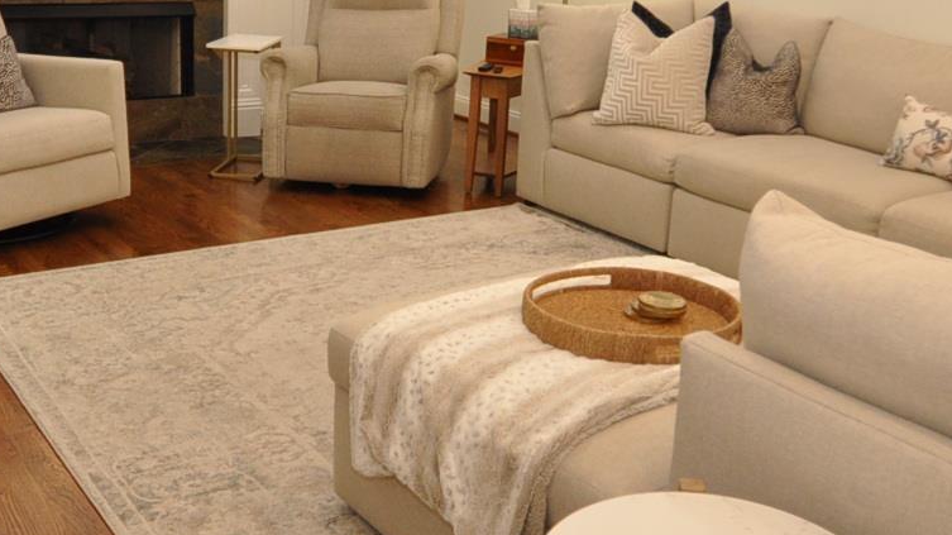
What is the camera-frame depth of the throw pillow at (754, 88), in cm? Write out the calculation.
Edge pixels: (737, 28), (737, 135)
Real span parallel to the image plane ≈ 44.7 cm
Span in pixels = 135 - 28 = 107 px
Focal length ≈ 1130 px
Depth = focal length × real span / span in pixels = 1130 × 44.7 / 107 = 472.1 cm
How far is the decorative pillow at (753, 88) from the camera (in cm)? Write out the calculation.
Edge pixels: (737, 29), (737, 135)
Real span parallel to the image plane ≈ 44.7 cm
Span in pixels = 135 - 29 = 106 px
Depth = focal length × real span / span in pixels = 1130 × 44.7 / 106 = 476.5 cm
